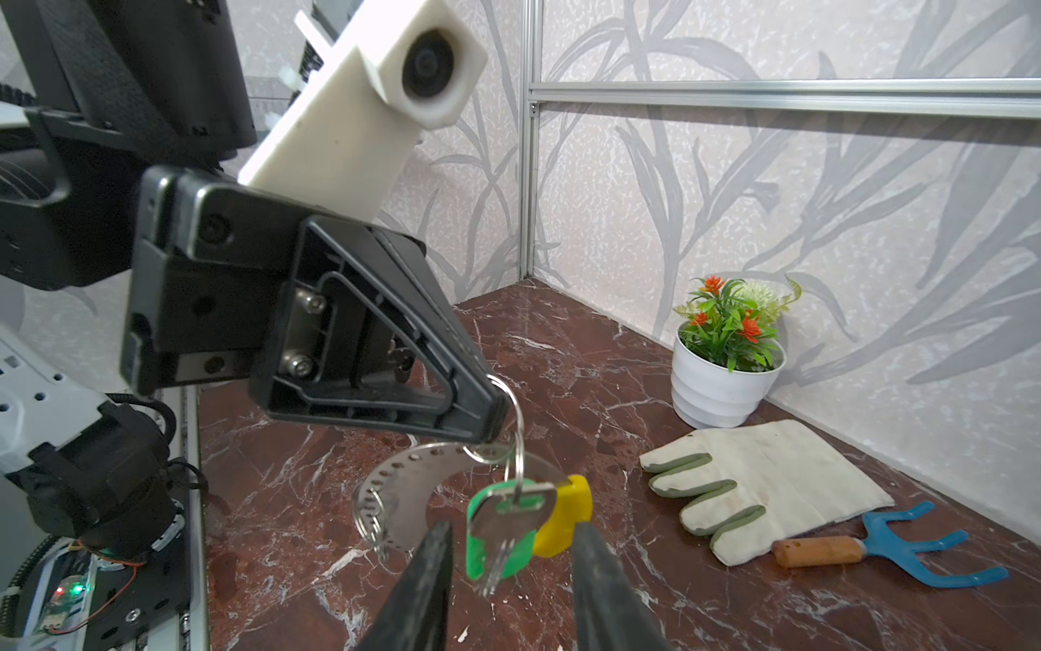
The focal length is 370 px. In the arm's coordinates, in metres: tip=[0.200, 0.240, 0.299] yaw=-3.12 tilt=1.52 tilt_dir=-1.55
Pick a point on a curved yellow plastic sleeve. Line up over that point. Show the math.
Curved yellow plastic sleeve: pixel (572, 511)
Where the gripper would land: below the picture
Offset right in the picture ≈ 0.028 m
Offset up in the picture ≈ 0.036 m
Picture right, in the arm's axes = (cos(yaw), sin(yaw)) = (cos(-3.12), sin(-3.12)) = (-1.000, -0.022)
Picture up, in the arm's axes = (-sin(yaw), cos(yaw)) = (0.022, -1.000)
Move = offset right × picture right + offset up × picture up = 0.028 × (-1.000, -0.022) + 0.036 × (0.022, -1.000) = (-0.027, -0.037) m
Goal = tip + move = (0.200, 0.240) + (-0.027, -0.037) = (0.173, 0.203) m
Distance to move = √((-0.027)² + (-0.037)²) = 0.046 m
Lined up before the move (within 0.02 m)? 0.046 ≥ 0.02, so no
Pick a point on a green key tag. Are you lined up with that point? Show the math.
Green key tag: pixel (475, 546)
Where the gripper would land: below the picture
Offset right in the picture ≈ -0.010 m
Offset up in the picture ≈ 0.016 m
Picture right, in the arm's axes = (cos(yaw), sin(yaw)) = (cos(-3.12), sin(-3.12)) = (-1.000, -0.022)
Picture up, in the arm's axes = (-sin(yaw), cos(yaw)) = (0.022, -1.000)
Move = offset right × picture right + offset up × picture up = -0.010 × (-1.000, -0.022) + 0.016 × (0.022, -1.000) = (0.010, -0.016) m
Goal = tip + move = (0.200, 0.240) + (0.010, -0.016) = (0.210, 0.224) m
Distance to move = √(0.010² + (-0.016)²) = 0.019 m
Lined up (within 0.02 m)? 0.019 < 0.02, so yes
